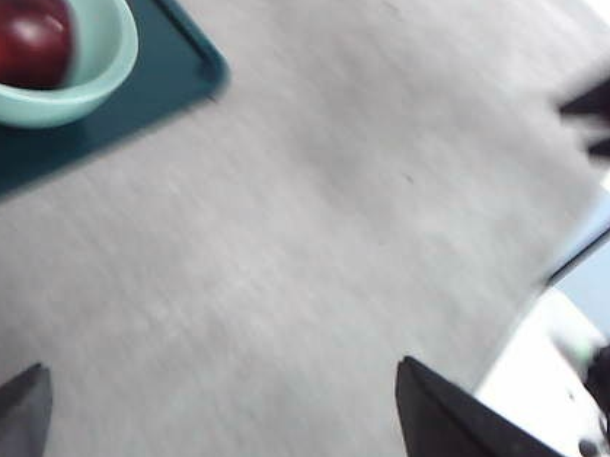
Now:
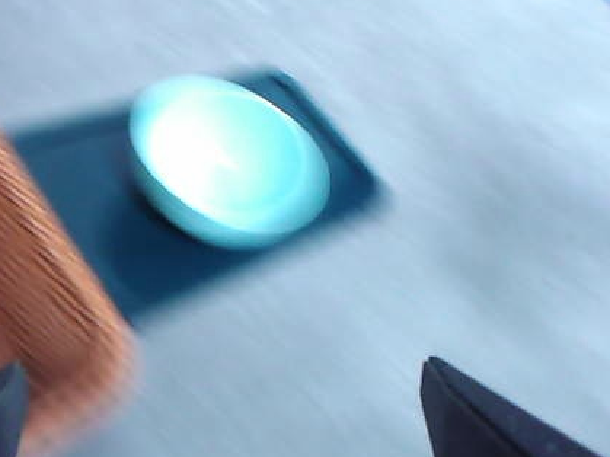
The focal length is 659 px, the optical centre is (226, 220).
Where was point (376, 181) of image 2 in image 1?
[217, 58]
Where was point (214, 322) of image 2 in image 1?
[21, 226]
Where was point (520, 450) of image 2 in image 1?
on the gripper
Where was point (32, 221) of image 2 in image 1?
out of view
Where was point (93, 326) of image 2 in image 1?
out of view
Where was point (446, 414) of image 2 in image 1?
on the gripper
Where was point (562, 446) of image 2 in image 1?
on the gripper
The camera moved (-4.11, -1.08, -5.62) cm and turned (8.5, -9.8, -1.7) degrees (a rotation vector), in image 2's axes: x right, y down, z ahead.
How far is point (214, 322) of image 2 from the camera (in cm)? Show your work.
Same point in image 1: (21, 226)
Lens distortion: small
Without the rotation = (21, 226) rotated by (-8.5, 9.8, 1.7) degrees = (136, 318)
Disparity in x = 136 − 214 = -78 px
Pixels from centre = 136 − 226 = -90 px
Depth = (focal length × move right − pixels from centre × move ahead) ÷ disparity = (659 × (-4.11) − (-90) × (-5.62)) ÷ (-78) = (-2708.49 − 505.8) ÷ (-78) = -3214.29 ÷ (-78) = 41.2 cm
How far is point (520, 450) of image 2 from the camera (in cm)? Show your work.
Same point in image 1: it moves with the camera, so can't triangulate
Estimated depth ≈ 8.7 cm
